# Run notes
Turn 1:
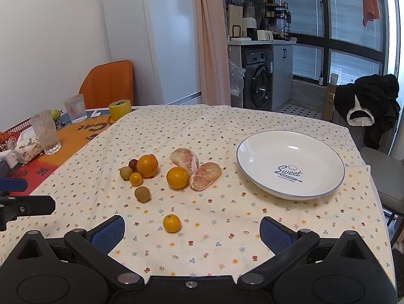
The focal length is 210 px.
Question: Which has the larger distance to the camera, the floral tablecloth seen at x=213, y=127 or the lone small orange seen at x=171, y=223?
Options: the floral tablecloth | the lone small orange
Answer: the floral tablecloth

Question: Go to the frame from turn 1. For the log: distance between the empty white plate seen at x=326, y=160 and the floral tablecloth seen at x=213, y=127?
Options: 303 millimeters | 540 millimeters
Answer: 303 millimeters

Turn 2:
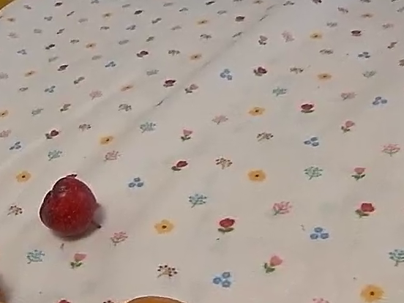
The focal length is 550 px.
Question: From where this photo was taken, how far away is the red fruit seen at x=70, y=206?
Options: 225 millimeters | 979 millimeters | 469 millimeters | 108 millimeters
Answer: 225 millimeters

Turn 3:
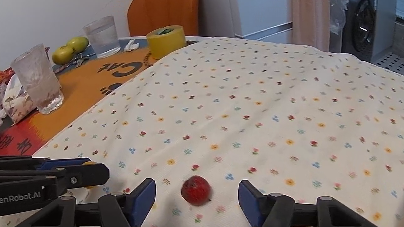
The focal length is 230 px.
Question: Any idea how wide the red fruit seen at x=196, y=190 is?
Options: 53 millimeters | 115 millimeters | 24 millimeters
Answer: 24 millimeters

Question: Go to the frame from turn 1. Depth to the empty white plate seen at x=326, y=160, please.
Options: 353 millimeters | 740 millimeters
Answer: 353 millimeters

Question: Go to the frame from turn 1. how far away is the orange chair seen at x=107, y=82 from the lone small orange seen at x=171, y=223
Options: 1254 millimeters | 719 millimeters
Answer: 1254 millimeters

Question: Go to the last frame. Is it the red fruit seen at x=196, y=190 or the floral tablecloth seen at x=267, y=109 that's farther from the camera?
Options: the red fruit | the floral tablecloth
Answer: the floral tablecloth

